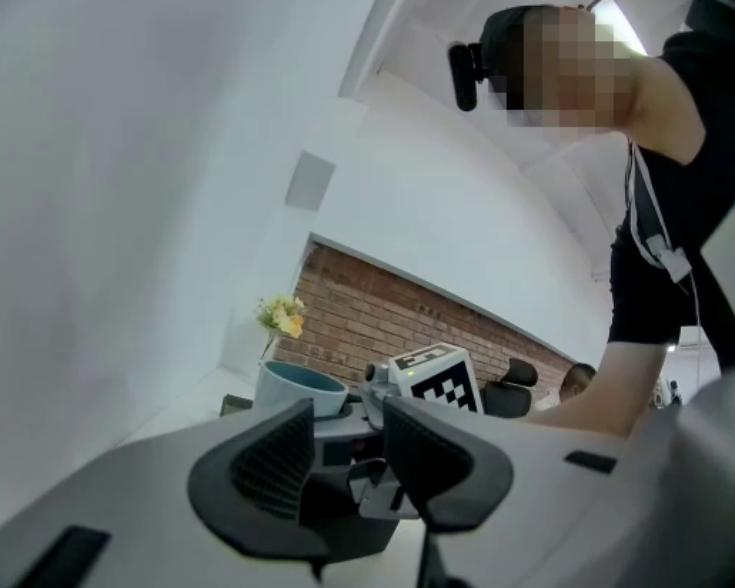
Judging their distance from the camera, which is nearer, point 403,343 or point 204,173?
point 204,173

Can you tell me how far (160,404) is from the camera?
0.825 ft

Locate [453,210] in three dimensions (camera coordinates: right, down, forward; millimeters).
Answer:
(513, -497, 1210)

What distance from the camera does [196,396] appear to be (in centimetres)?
36.8

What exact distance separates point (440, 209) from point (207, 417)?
1.335m

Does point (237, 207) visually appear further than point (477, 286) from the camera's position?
No

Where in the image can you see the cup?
[300,387]

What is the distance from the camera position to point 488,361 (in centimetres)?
136.1

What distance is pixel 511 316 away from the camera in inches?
51.99

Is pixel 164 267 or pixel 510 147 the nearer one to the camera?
pixel 164 267

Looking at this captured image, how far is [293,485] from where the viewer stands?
0.069 metres

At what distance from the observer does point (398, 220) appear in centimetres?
104.9

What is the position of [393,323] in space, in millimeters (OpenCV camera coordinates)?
(134, 152, 1110)

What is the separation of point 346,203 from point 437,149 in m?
0.830

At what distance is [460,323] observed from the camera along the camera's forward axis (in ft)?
4.238

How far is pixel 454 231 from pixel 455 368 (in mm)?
1193

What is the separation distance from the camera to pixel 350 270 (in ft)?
3.453

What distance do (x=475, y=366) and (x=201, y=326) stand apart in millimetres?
1471
